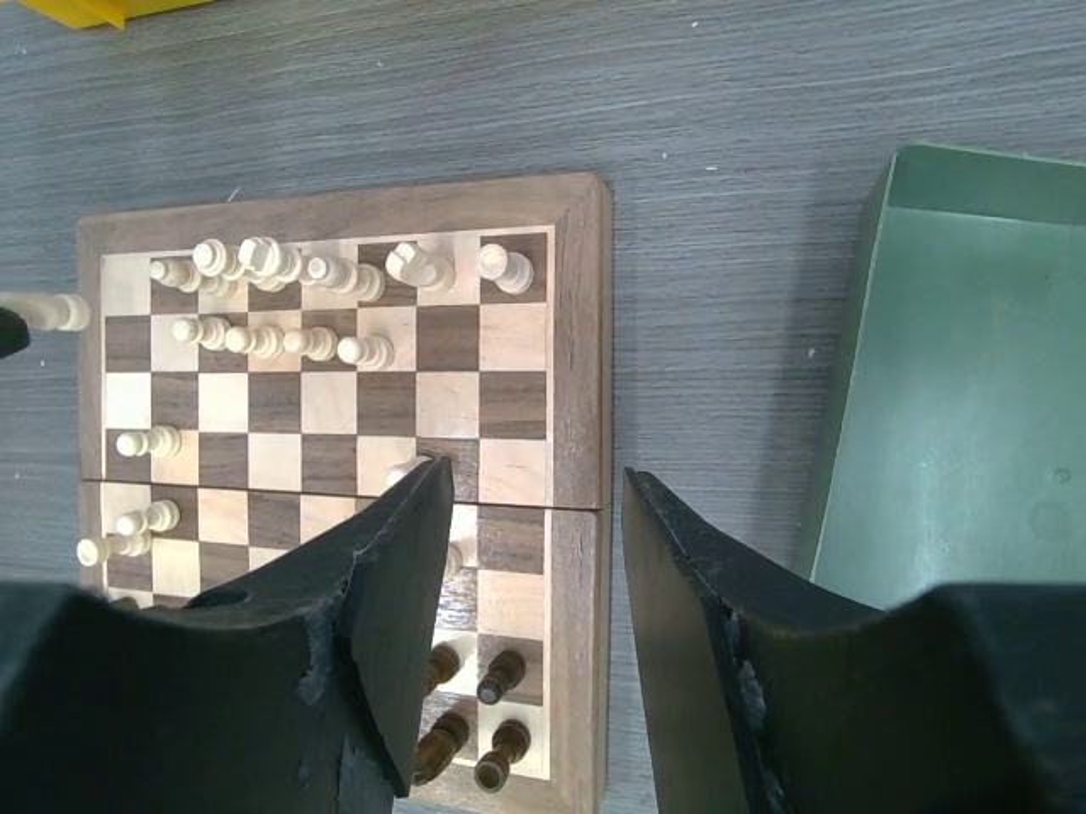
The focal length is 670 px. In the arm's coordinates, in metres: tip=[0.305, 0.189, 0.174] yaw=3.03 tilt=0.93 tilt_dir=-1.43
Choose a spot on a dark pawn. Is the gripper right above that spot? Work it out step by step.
Dark pawn: pixel (511, 741)
Spot straight below the gripper: (646, 451)
Error right in the image ≈ -0.051 m
Error up in the image ≈ -0.125 m
Image right, in the arm's axes = (cos(yaw), sin(yaw)) = (cos(3.03), sin(3.03)) = (-0.994, 0.111)
Image up, in the arm's axes = (-sin(yaw), cos(yaw)) = (-0.111, -0.994)
Move = error right × image right + error up × image up = -0.051 × (-0.994, 0.111) + (-0.125) × (-0.111, -0.994) = (0.065, 0.119) m
Goal = tip + move = (0.305, 0.189) + (0.065, 0.119) = (0.370, 0.308) m
Length of the move = √(0.065² + 0.119²) = 0.136 m
Lined up (within 0.02 m)? 0.136 ≥ 0.02, so no
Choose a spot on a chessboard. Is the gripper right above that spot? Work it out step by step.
Chessboard: pixel (496, 382)
Spot straight below the gripper: (646, 451)
Error right in the image ≈ -0.061 m
Error up in the image ≈ 0.030 m
Image right, in the arm's axes = (cos(yaw), sin(yaw)) = (cos(3.03), sin(3.03)) = (-0.994, 0.111)
Image up, in the arm's axes = (-sin(yaw), cos(yaw)) = (-0.111, -0.994)
Move = error right × image right + error up × image up = -0.061 × (-0.994, 0.111) + 0.030 × (-0.111, -0.994) = (0.057, -0.037) m
Goal = tip + move = (0.305, 0.189) + (0.057, -0.037) = (0.362, 0.152) m
Length of the move = √(0.057² + (-0.037)²) = 0.068 m
Lined up (within 0.02 m)? 0.068 ≥ 0.02, so no
